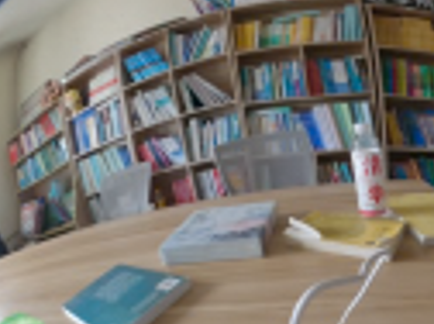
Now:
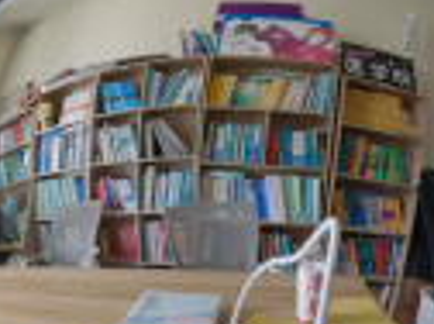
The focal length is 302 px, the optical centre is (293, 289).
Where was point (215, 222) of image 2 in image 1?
[269, 159]
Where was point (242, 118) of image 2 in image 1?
[276, 57]
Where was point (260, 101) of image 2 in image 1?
[290, 39]
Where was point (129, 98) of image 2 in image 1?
[155, 63]
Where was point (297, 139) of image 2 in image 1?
[337, 68]
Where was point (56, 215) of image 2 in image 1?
[105, 186]
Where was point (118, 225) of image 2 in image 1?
[172, 181]
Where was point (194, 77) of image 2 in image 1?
[217, 31]
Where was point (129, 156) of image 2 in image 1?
[169, 114]
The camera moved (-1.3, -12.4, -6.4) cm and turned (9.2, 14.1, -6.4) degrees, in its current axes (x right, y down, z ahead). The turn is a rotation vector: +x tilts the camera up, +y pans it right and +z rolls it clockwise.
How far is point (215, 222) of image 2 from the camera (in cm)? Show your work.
Match in image 1: (269, 159)
Lens distortion: too large to triangulate
Depth ≈ 140.9 cm
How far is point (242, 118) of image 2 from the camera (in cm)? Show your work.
Match in image 1: (276, 57)
Lens distortion: too large to triangulate
Depth ≈ 166.0 cm
